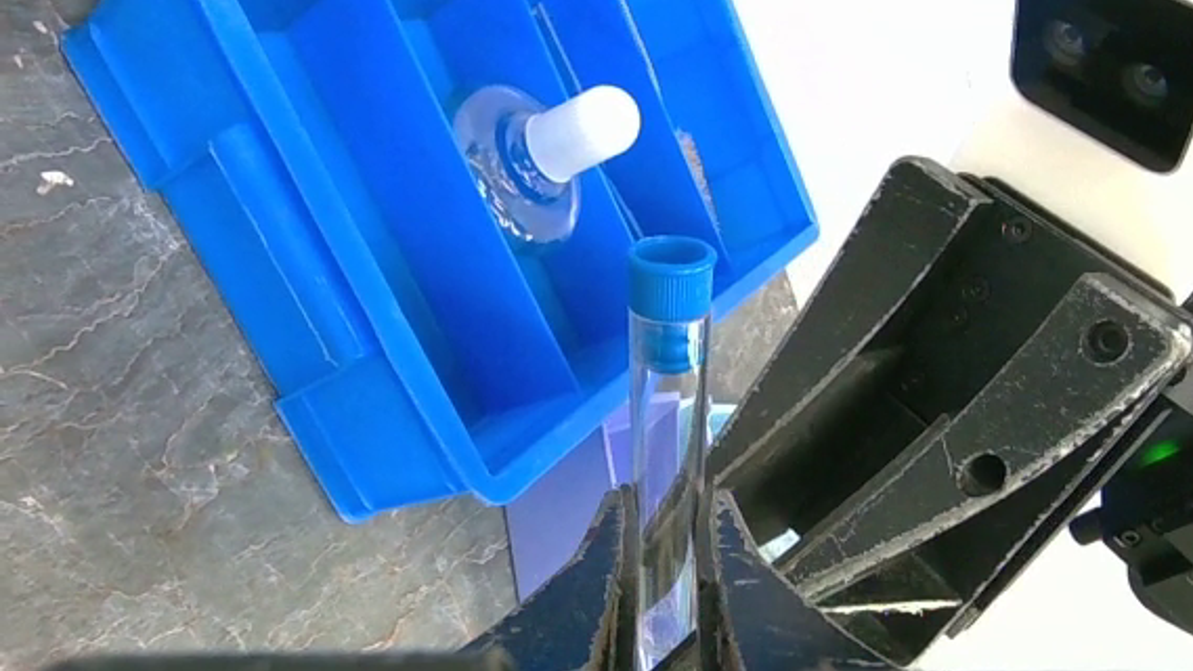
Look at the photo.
[request] On screen, is the blue cap near (667, 265) positioned down or up compared with the blue divided bin near (319, 66)?
[reply] down
[request] I'm trying to figure out the layout here. Is the blue divided bin near (319, 66) on the left or the right of the blue cap near (667, 265) in the photo?
[reply] left
[request] For the blue divided bin near (319, 66) to reach the blue cap near (667, 265), which depth direction relative to the camera is needed: farther or closer?
[reply] closer
